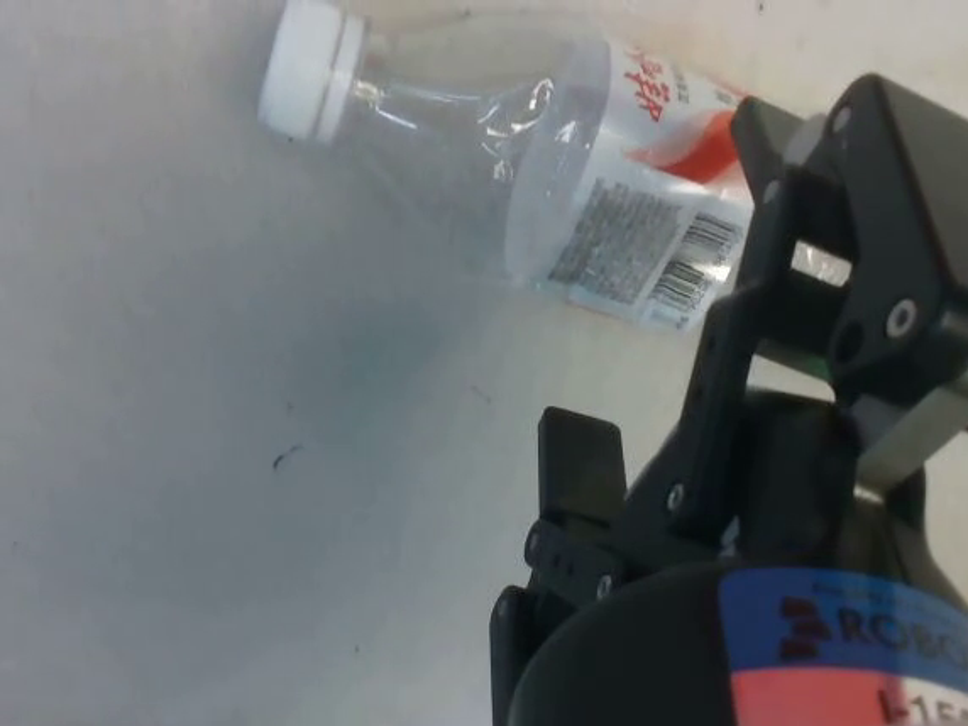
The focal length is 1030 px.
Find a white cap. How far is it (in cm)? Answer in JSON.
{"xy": [317, 41], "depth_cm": 23.5}
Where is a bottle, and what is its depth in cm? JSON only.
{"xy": [566, 161], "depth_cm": 24.1}
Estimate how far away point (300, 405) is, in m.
0.36
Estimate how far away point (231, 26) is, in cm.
27.0
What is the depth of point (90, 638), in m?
0.45
